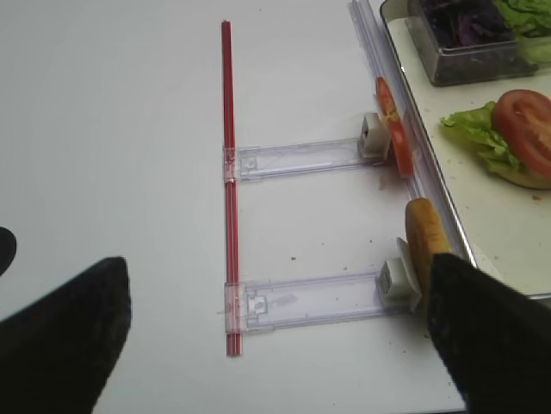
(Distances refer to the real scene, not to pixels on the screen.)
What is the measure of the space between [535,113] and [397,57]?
147 millimetres

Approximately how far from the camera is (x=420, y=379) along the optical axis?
0.296 m

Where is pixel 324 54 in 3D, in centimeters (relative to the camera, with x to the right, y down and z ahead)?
(5.5, -15.2, 48.8)

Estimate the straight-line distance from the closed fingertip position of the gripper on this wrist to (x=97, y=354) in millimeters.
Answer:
49

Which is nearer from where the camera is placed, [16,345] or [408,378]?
[16,345]

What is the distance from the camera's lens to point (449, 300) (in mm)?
107

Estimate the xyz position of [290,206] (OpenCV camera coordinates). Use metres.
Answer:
(0.013, 0.018, 0.381)

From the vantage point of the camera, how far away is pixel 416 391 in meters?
0.292

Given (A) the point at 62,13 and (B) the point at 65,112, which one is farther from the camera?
(A) the point at 62,13

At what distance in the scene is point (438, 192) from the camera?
1.221 feet

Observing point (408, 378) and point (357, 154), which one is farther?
point (357, 154)

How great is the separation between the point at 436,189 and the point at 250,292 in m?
0.186

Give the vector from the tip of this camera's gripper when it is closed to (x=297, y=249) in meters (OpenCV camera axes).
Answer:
(0.017, 0.025, 0.236)

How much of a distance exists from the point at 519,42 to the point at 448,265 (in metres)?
0.392

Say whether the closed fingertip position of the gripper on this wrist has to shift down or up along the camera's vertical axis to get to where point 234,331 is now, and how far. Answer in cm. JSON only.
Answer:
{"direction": "down", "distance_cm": 8.3}

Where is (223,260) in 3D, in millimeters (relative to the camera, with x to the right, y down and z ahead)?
(-45, 62, 357)

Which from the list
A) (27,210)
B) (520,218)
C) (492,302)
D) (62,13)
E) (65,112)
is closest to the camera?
(492,302)

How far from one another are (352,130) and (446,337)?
33.0cm

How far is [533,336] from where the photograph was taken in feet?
0.248

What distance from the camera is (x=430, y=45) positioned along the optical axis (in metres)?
0.439

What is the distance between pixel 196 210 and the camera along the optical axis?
386 mm

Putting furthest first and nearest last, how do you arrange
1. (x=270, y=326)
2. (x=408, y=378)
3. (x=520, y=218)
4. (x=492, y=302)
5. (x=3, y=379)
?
(x=520, y=218)
(x=270, y=326)
(x=408, y=378)
(x=492, y=302)
(x=3, y=379)

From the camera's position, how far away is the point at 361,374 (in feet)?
0.987

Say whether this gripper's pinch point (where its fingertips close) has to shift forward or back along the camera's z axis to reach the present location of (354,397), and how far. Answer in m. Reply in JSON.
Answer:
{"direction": "forward", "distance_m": 0.172}

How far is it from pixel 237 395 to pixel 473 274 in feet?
0.809

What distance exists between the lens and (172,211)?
38.7 centimetres

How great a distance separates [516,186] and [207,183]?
277mm
